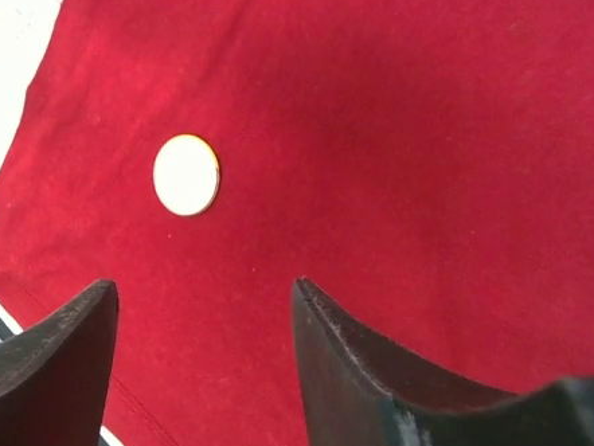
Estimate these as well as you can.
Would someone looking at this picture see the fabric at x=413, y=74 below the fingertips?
no
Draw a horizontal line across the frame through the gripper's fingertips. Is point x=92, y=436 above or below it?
below
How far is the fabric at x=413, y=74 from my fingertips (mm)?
138mm
